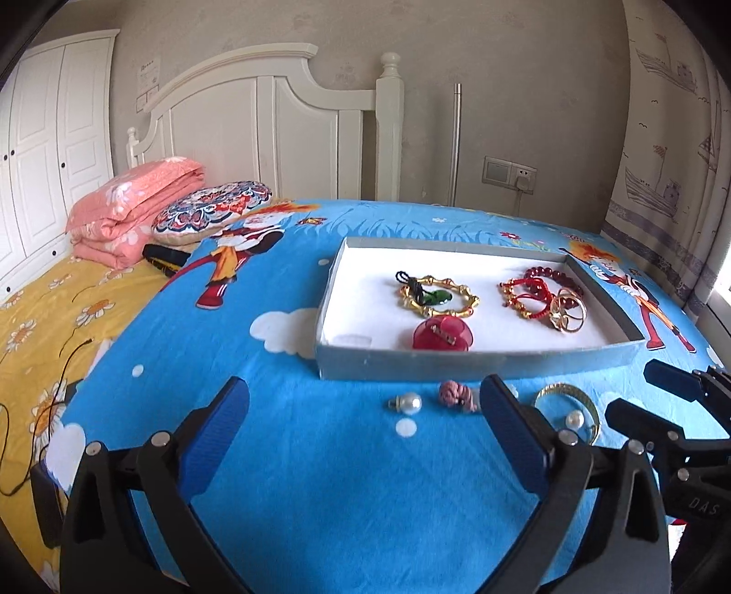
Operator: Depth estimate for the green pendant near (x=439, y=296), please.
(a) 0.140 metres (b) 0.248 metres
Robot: b
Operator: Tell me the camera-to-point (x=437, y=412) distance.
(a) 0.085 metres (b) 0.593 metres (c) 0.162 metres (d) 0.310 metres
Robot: c
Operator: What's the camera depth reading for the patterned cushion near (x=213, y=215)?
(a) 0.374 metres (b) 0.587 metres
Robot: b
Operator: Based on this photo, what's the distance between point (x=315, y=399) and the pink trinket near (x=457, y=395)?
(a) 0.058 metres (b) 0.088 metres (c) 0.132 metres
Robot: b
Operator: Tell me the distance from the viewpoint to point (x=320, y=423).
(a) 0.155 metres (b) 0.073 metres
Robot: a
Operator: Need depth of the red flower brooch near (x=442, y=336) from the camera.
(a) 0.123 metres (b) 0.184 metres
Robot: b
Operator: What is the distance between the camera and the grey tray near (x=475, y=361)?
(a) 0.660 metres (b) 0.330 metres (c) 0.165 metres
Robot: c
